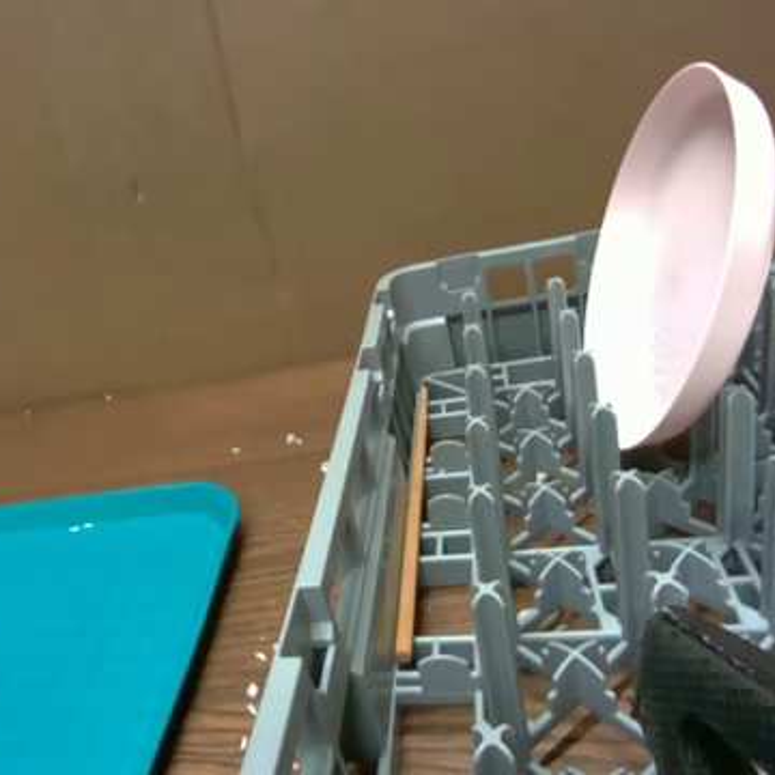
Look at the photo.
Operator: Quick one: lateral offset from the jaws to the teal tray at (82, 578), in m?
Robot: Looks like 0.140 m to the left.
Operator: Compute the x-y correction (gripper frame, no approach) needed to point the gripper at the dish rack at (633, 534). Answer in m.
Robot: The gripper should go 0.121 m to the right and 0.086 m down.
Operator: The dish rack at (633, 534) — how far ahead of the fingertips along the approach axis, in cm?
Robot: The dish rack at (633, 534) is 14.0 cm ahead.
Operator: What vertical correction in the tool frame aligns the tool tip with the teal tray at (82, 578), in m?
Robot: The up/down move of the end effector in its own frame that lines it up with the teal tray at (82, 578) is 0.220 m down.
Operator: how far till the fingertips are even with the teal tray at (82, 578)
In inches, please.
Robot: That'd be 10.8 in.
